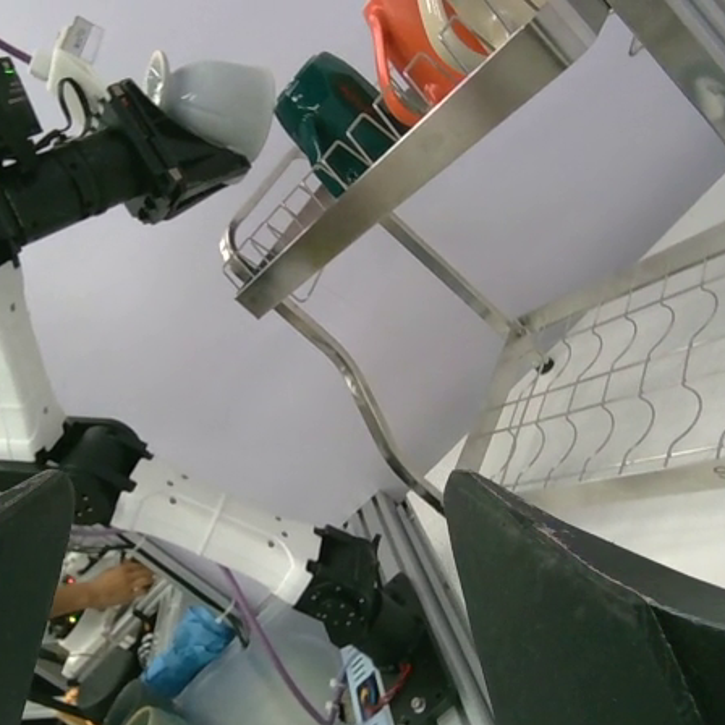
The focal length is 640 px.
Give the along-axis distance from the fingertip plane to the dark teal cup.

41.1 centimetres

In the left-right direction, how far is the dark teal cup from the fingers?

right: 5.0 centimetres

